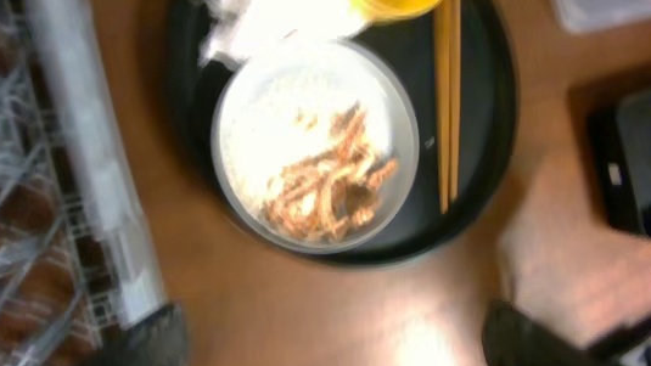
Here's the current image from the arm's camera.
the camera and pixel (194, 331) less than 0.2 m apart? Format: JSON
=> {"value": false}
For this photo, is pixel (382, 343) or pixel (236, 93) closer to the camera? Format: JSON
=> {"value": "pixel (236, 93)"}
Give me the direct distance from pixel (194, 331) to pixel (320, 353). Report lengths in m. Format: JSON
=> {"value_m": 0.114}
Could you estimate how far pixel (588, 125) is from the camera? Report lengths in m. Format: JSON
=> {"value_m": 0.502}
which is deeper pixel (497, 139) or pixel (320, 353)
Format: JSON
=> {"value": "pixel (497, 139)"}
